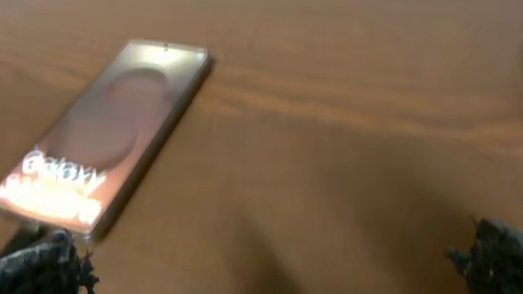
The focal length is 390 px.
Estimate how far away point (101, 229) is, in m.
0.206
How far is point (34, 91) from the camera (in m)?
0.294
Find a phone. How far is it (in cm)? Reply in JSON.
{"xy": [67, 189], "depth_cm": 22.1}
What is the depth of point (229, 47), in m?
0.323
